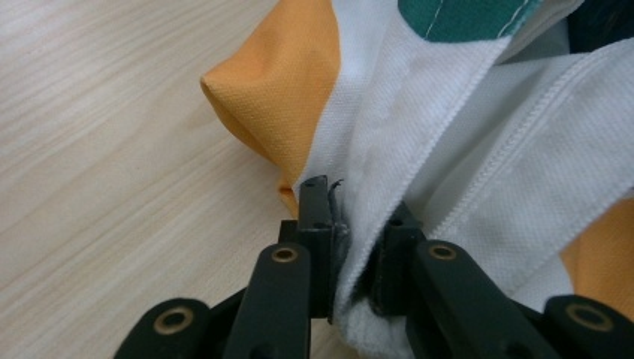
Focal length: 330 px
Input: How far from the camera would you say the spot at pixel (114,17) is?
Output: 19.3cm.
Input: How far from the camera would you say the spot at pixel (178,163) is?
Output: 15.6cm.
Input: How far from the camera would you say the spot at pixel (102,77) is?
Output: 17.5cm.
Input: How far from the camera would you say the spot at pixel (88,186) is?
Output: 14.9cm.
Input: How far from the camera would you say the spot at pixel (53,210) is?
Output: 14.4cm.
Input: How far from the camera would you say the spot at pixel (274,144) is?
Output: 10.5cm.
